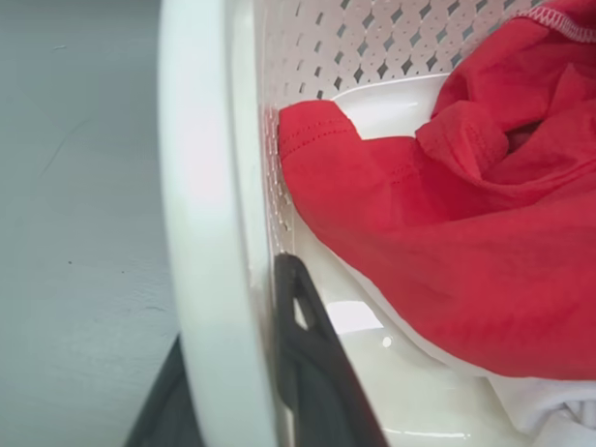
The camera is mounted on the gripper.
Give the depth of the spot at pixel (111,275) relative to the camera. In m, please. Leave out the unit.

0.230

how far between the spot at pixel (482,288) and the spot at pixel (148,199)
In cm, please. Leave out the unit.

16.5

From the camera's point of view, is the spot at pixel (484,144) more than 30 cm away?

No.

